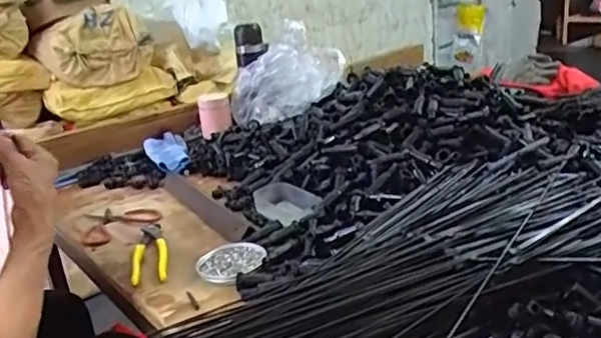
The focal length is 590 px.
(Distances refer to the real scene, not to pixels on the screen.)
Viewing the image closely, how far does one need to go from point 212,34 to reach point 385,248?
1735 mm

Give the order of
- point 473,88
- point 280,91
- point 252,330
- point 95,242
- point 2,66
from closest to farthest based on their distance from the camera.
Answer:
point 252,330 < point 95,242 < point 473,88 < point 280,91 < point 2,66

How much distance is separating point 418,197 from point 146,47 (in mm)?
1611

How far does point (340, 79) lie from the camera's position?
1.195m

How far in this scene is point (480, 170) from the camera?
0.841 meters

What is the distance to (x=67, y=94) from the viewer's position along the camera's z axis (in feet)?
7.176

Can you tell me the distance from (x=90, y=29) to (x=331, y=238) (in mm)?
1691

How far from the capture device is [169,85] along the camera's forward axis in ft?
7.488

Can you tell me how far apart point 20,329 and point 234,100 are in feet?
2.286

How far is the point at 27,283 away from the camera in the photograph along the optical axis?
66.1 centimetres

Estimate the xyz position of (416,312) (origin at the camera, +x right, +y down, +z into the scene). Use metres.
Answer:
(0.107, 0.133, 0.549)

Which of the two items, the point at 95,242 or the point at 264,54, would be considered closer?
the point at 95,242

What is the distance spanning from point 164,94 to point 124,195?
131.9cm

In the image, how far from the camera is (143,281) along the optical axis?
0.795m

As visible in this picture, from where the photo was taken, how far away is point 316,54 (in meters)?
1.219

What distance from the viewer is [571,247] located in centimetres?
59.7

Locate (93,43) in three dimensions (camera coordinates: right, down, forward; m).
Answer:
(-0.755, -0.459, 2.164)

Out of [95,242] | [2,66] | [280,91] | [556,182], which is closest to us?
[556,182]

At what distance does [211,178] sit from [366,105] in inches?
12.41

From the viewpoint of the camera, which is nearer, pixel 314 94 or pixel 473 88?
pixel 473 88

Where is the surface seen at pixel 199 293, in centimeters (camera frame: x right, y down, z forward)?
(-12.5, 15.5, 73.6)

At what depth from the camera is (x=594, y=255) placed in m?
0.591

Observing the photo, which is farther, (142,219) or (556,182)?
(142,219)
